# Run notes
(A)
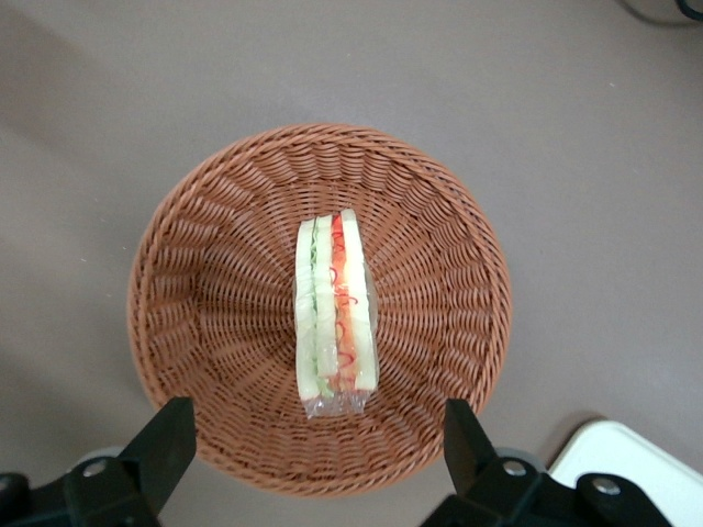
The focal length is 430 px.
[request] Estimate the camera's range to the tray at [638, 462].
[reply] Estimated at 413 mm.
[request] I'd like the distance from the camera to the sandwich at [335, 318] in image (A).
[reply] The depth is 276 mm.
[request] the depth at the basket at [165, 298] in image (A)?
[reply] The basket at [165, 298] in image (A) sits about 334 mm away.
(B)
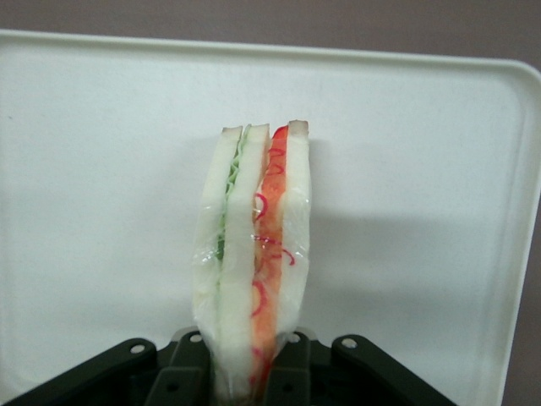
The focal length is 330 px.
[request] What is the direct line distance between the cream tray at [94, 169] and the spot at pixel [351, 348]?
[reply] roughly 202 mm
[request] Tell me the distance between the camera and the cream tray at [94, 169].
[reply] Close to 224 mm.
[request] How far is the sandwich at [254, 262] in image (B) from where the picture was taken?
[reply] It's 119 mm away.
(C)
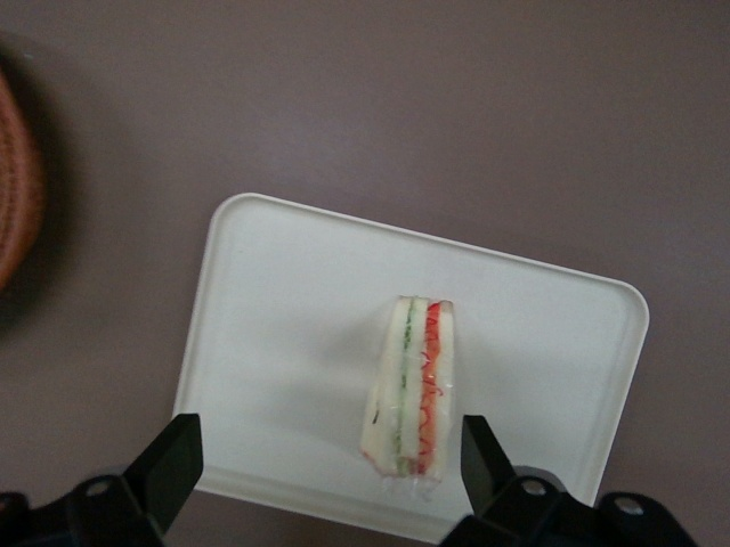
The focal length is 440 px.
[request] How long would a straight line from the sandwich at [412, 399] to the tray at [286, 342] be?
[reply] About 120 mm apart.
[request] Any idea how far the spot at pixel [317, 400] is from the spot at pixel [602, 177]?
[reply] About 307 mm, straight-line.
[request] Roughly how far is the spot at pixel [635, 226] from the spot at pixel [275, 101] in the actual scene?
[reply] About 319 mm apart.
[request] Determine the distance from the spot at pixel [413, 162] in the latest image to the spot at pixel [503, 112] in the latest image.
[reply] Just about 84 mm.
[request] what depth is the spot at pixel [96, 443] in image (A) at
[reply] I'd say 381 mm.
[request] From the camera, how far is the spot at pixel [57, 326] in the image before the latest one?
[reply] It's 243 mm away.
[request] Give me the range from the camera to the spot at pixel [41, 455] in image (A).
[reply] Estimated at 379 mm.
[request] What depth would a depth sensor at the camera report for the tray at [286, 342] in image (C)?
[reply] The depth is 382 mm.
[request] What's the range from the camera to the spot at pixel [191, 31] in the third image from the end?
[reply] Close to 347 mm.
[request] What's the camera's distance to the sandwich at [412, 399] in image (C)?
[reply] 332 mm or so.
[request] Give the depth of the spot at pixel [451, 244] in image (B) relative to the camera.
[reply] I'd estimate 224 mm.
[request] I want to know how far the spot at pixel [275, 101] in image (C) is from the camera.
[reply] About 366 mm.
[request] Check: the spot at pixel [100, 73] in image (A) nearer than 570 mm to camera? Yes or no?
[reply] yes
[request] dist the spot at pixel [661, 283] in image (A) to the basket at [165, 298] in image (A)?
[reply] Best guess: 441 mm.
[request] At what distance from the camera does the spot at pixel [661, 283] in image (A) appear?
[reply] Approximately 396 mm.
